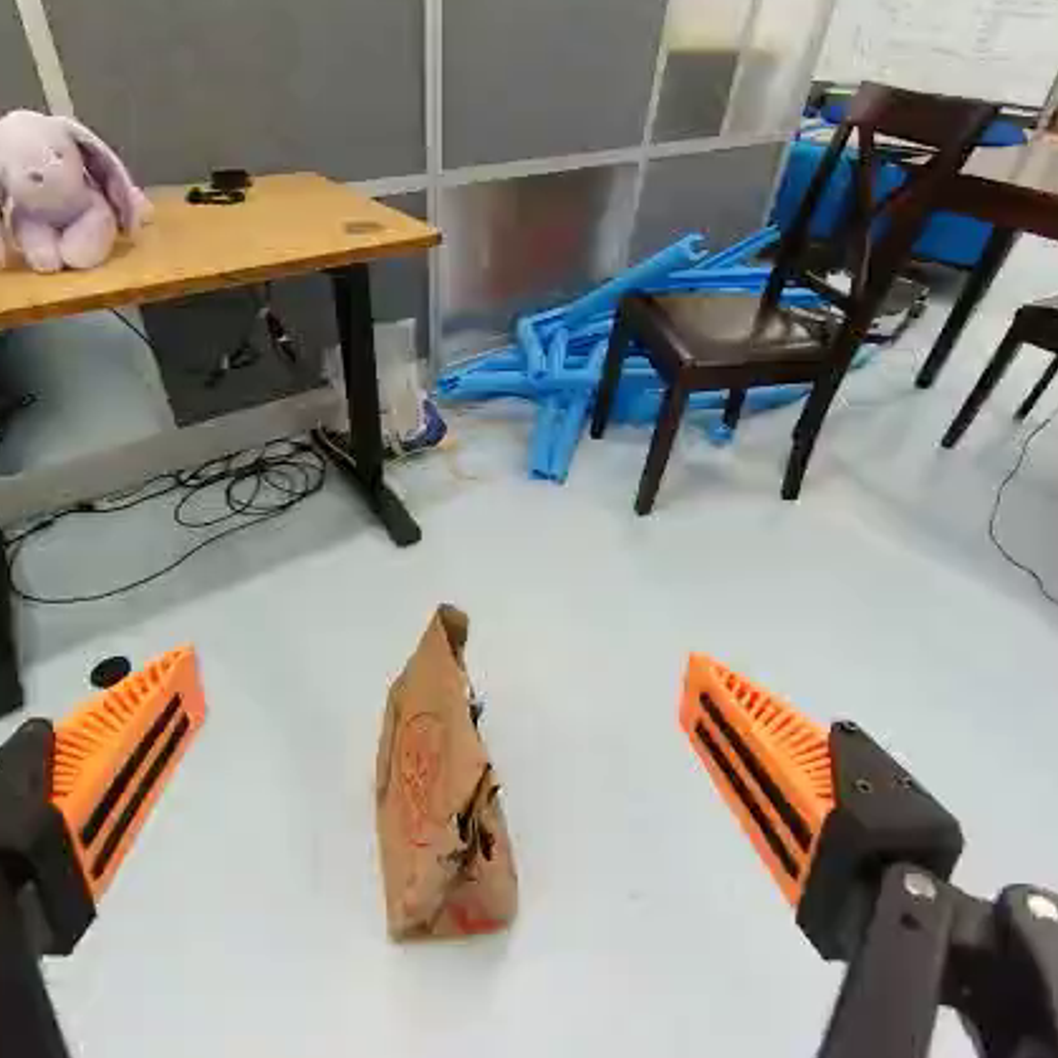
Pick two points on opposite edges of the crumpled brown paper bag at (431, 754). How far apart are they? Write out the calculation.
True size ≈ 40.9 cm
Endpoints: (417, 643), (456, 938)
Size in pixels = √((456 − 417)² + (938 − 643)²) = 298 px
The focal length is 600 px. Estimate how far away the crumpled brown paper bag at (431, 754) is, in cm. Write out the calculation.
Depth = focal length × true size ÷ size in pixels = 600 × 40.9 ÷ 298 = 82.3 cm
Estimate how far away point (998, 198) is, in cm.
107.5
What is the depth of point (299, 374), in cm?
175.6
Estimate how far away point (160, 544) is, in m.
1.483
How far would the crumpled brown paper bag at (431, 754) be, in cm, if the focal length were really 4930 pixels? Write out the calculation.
Depth = focal length × true size ÷ size in pixels = 4930 × 40.9 ÷ 298 = 676.6 cm
